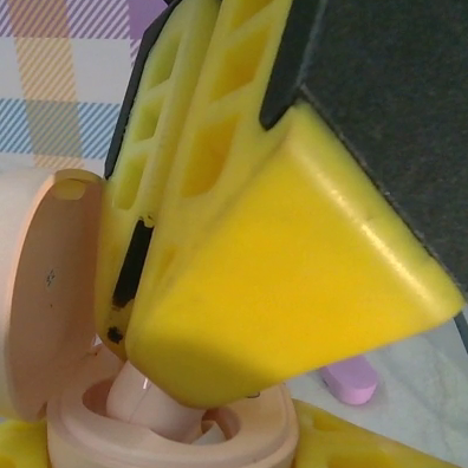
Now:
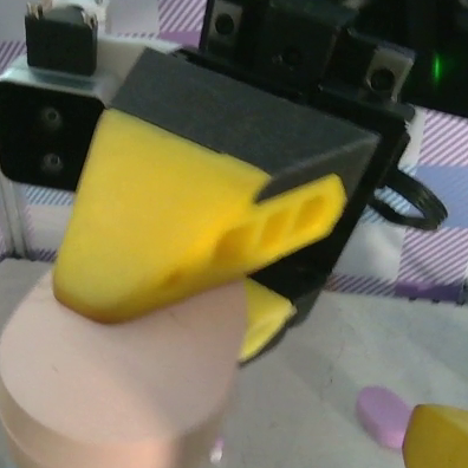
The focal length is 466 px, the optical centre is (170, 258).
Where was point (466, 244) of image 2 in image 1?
hidden
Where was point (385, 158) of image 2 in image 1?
moved
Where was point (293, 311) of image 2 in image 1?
moved
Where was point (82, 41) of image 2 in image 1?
moved
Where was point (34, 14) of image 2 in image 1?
moved
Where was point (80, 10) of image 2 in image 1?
out of view
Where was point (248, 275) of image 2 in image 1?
hidden
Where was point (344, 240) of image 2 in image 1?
moved
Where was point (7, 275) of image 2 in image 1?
out of view
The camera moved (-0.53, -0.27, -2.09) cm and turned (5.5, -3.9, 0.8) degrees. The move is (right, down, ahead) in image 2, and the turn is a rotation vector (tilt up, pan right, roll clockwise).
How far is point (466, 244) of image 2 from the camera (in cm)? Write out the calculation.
Same point in image 1: hidden, so can't triangulate
Estimated depth ≈ 64.2 cm
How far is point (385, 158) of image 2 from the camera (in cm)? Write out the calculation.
Same point in image 1: it moved, so can't triangulate
Estimated depth ≈ 11.5 cm
